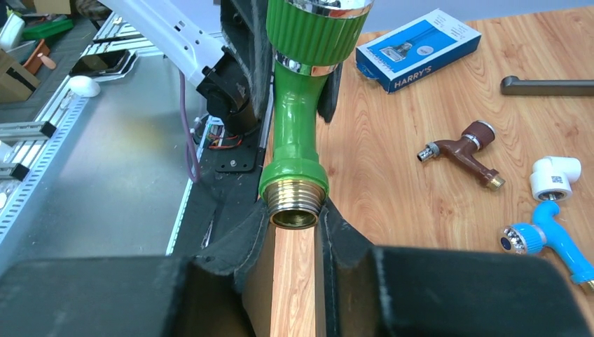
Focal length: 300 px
required lateral move for the brown faucet @ (x=459, y=150):
right
the blue faucet @ (x=527, y=238) sideways correction:
26.9 centimeters right
remaining fingertip advance to the white elbow fitting @ (x=557, y=170):
15.4 centimeters
TCP lateral offset to the white elbow fitting @ (x=557, y=170):
33.5 centimeters right
the brown faucet @ (x=459, y=150) along-axis offset from the jaw tips:
21.0 centimeters
